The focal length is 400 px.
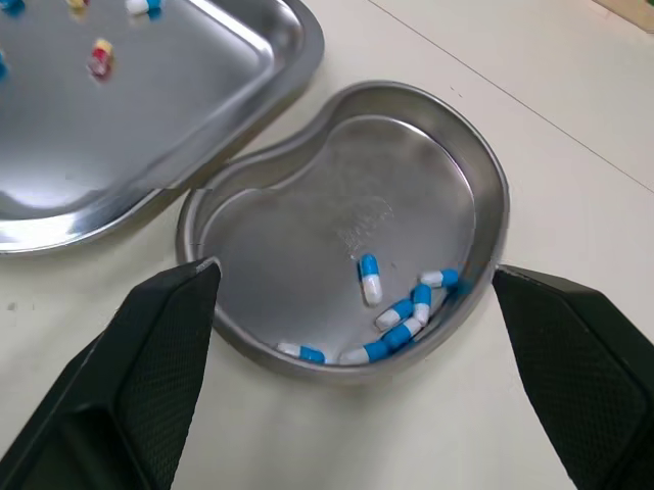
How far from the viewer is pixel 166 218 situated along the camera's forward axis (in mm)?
175

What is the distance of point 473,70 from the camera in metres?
0.296

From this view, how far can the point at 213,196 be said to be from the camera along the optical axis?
0.554ft

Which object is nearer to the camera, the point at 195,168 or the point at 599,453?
the point at 599,453

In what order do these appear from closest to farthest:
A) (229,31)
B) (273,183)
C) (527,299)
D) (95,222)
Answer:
(527,299) < (95,222) < (273,183) < (229,31)

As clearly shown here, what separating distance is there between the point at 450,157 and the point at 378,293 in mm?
103

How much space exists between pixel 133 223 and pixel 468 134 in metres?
0.179

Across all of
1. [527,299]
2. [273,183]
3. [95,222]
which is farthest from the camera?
[273,183]

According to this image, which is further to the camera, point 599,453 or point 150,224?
point 150,224

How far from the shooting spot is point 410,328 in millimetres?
170

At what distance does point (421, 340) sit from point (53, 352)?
0.445 ft

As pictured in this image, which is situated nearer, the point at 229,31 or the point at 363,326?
the point at 363,326

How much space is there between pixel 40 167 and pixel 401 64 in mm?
225

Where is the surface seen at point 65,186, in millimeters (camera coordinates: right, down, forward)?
(-110, -27, 167)

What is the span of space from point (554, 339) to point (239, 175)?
13.7 cm

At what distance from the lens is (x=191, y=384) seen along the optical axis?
7.9 cm

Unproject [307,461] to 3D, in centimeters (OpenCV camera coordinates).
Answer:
(-0.6, 7.8, 14.5)

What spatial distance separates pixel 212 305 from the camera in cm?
9.7

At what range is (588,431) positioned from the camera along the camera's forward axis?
0.217ft

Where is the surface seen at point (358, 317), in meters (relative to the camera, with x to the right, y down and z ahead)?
(0.015, 0.030, 0.176)

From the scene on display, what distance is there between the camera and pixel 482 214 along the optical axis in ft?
0.699

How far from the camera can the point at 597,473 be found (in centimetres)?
6.4

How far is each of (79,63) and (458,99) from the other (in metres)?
0.230
